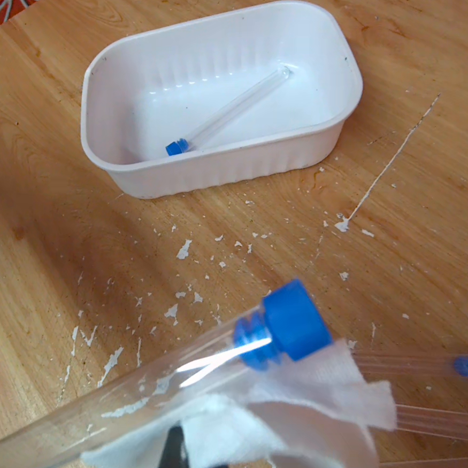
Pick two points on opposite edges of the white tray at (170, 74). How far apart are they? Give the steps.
Actual size ≈ 17.0 cm
Edge pixels: (202, 19), (236, 181)
Size in pixels = √((236 - 202)² + (181 - 19)²) = 166 px
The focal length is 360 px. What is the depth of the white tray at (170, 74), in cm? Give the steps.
Distance from the camera = focal length · actual size / size in pixels = 360 · 17.0 / 166 = 36.9 cm
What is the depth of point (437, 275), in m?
0.283
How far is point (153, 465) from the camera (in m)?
0.098
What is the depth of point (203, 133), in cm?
37.5
